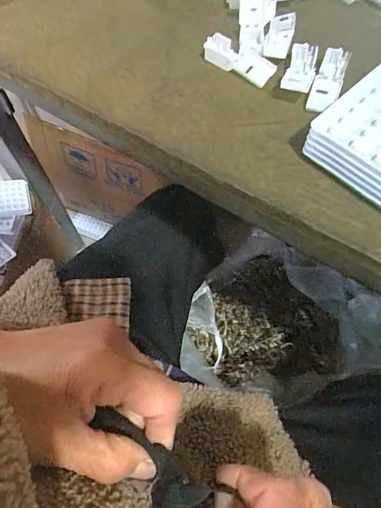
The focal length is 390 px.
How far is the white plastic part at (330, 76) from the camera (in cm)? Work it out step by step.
Opposite edges: (341, 47), (317, 112)
Actual span ≈ 5.0 cm
Span in pixels = sqrt((341 - 317)^2 + (112 - 47)^2) = 69 px
Depth = focal length * actual span / span in pixels = 390 * 5.0 / 69 = 28.3 cm
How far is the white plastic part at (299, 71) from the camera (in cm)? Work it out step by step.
Opposite edges: (308, 43), (291, 91)
Actual span ≈ 3.7 cm
Span in pixels = sqrt((308 - 291)^2 + (91 - 43)^2) = 51 px
Depth = focal length * actual span / span in pixels = 390 * 3.7 / 51 = 28.3 cm
